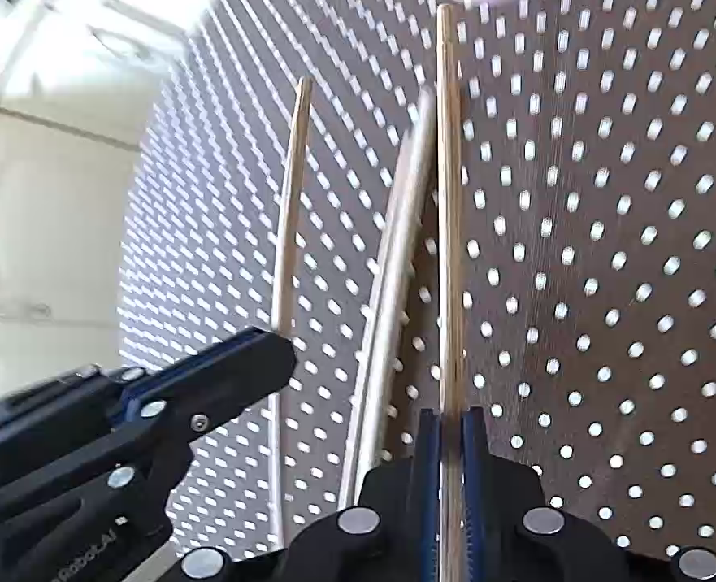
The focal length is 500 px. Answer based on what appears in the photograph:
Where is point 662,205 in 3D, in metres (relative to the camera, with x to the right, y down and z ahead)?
(0.079, -0.023, 0.113)

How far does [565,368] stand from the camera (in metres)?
0.126

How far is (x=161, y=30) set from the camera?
24.61 inches

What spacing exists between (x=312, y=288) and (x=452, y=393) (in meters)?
0.083

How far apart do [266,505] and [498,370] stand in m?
0.120

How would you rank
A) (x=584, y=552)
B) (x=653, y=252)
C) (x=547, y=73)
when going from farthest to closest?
(x=547, y=73) > (x=653, y=252) > (x=584, y=552)

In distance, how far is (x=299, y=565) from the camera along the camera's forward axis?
0.066 m

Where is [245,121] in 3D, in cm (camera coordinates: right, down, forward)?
(-5.6, -8.0, 22.7)

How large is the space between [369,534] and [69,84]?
92.8cm

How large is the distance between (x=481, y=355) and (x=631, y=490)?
0.059 meters

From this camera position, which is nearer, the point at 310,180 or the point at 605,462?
the point at 605,462

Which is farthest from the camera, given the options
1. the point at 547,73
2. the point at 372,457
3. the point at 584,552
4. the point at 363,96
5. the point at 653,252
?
the point at 363,96

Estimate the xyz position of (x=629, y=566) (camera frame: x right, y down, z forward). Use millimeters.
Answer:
(39, 43, 60)

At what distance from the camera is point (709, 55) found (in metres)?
0.105

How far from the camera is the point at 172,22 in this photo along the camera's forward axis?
611 mm

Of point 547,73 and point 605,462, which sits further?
point 547,73

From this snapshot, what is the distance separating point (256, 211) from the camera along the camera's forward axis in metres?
0.213

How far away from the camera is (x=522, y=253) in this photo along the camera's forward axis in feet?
0.451

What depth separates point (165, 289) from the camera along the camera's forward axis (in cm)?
25.7

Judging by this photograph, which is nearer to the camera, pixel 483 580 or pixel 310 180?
pixel 483 580

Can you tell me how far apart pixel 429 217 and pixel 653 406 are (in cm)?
9.0

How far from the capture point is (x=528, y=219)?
0.450ft
